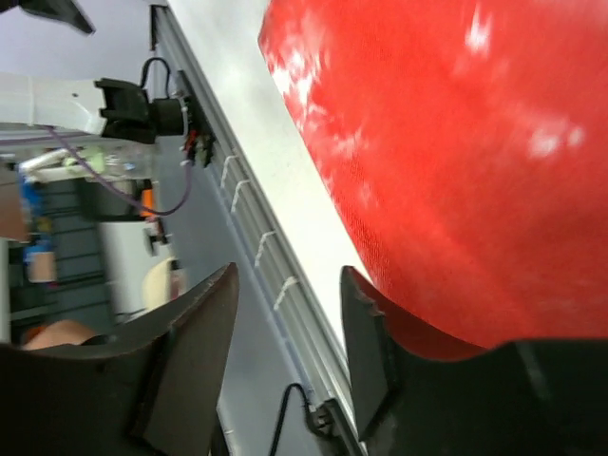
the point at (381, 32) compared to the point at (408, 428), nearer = The point at (408, 428)
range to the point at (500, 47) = 138 millimetres
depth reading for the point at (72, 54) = 772 millimetres
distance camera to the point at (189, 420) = 86 millimetres
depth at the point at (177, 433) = 79 millimetres
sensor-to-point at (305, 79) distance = 236 millimetres
